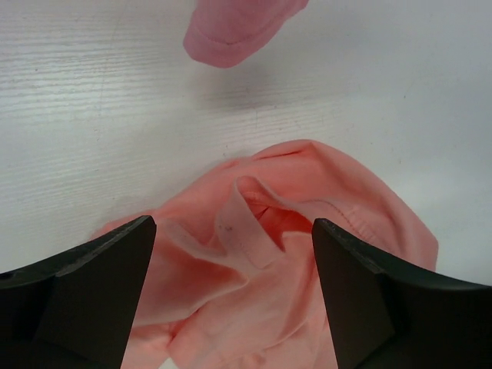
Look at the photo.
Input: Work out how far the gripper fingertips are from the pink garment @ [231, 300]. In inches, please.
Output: 3.8 inches.
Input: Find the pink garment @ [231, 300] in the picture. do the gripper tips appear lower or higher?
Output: Higher.
